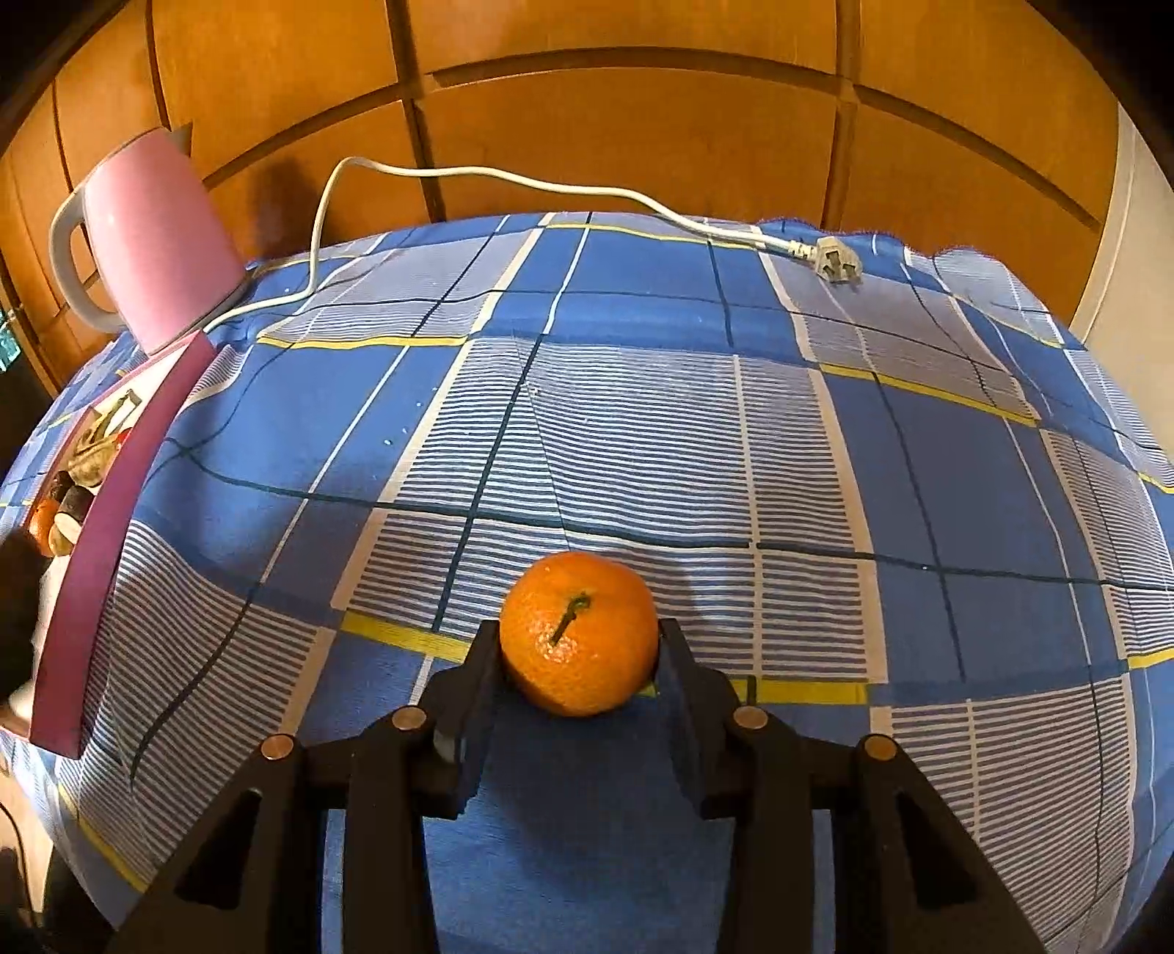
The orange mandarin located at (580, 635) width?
0.038 m.
